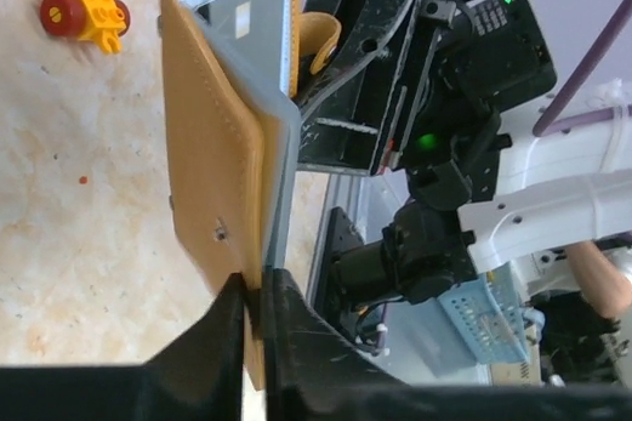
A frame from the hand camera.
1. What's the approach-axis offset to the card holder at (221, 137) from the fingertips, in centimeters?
1.8
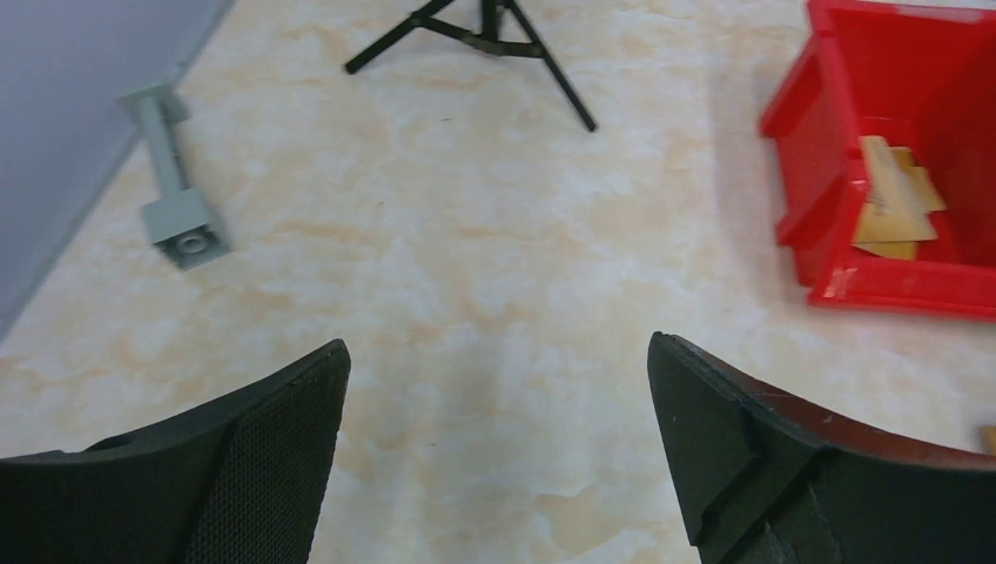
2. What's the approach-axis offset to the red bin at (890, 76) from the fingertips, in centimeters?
22.9
